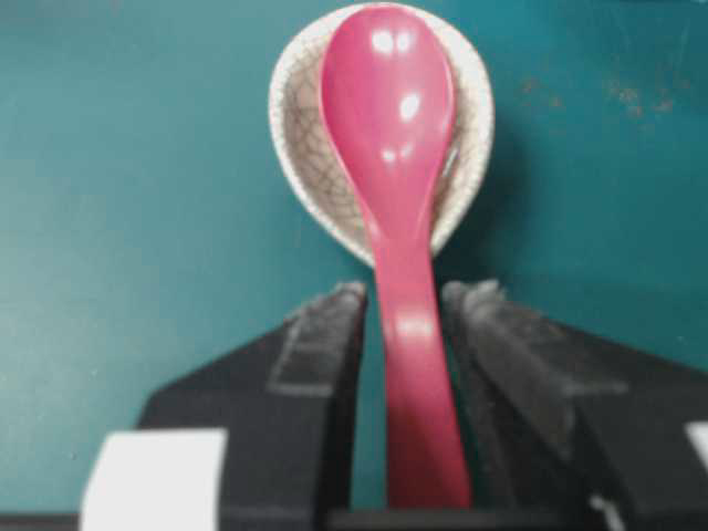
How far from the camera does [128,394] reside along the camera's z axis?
0.19 metres

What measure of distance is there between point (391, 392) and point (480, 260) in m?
0.06

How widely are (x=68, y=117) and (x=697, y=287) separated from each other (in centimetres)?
19.9

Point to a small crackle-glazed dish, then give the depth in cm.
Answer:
(297, 145), 20.2 cm

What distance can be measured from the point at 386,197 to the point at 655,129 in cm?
9.5

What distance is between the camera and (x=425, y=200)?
192 millimetres

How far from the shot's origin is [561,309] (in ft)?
0.65

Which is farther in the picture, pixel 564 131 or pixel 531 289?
pixel 564 131

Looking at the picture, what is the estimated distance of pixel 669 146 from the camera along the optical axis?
22.3 cm

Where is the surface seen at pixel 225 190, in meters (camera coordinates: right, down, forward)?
(-0.038, -0.026, 0.219)

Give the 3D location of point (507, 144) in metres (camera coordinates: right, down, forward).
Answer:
(0.049, -0.041, 0.225)

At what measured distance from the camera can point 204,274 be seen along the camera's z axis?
20.5 centimetres

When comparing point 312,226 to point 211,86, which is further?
point 211,86

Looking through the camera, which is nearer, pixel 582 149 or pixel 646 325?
pixel 646 325

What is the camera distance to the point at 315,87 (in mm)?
213

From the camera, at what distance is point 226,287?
203 millimetres

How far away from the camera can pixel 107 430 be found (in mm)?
183

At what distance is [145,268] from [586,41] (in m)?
0.16

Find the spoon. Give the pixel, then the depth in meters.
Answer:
[393, 145], 0.201 meters
